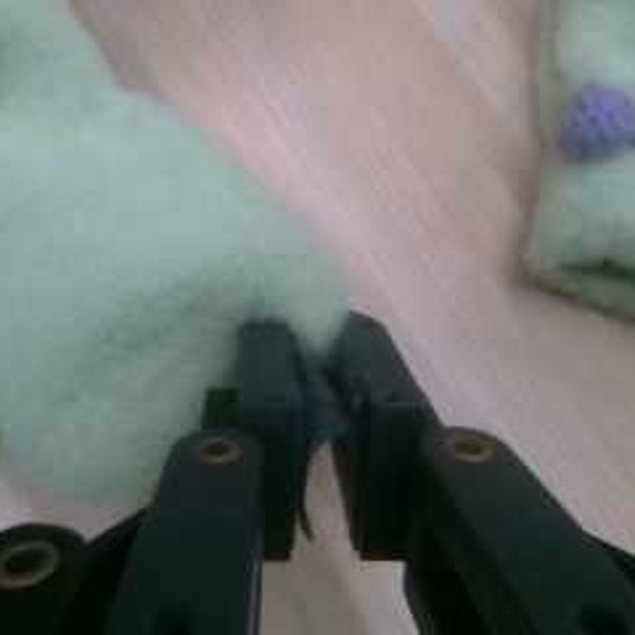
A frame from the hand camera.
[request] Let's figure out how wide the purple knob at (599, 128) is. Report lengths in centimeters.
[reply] It's about 1.4 cm across.
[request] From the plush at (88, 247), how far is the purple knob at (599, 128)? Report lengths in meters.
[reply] About 0.108 m, straight-line.
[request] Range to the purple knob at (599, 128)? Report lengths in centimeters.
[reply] It's 12.1 cm away.
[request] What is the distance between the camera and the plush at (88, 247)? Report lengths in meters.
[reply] It's roughly 0.104 m from the lens.
